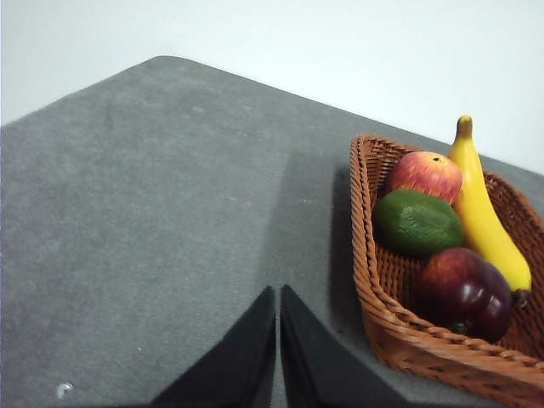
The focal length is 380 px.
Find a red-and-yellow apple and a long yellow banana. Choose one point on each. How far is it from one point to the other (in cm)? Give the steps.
Red-and-yellow apple: pixel (425, 174), depth ≈ 37.2 cm
Long yellow banana: pixel (484, 217), depth ≈ 36.9 cm
Gap across the image ≈ 6.9 cm
Depth gap = 37.2 - 36.9 = 0.3 cm
Distance = √(gap across the image² + depth gap²) = √(6.9² + 0.3²) = 6.9 cm
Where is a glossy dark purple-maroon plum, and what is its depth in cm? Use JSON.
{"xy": [463, 291], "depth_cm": 25.4}
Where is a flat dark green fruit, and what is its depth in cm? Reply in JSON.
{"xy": [416, 223], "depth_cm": 32.6}
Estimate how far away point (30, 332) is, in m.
0.210
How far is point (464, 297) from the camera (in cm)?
25.3
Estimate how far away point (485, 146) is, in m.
0.725
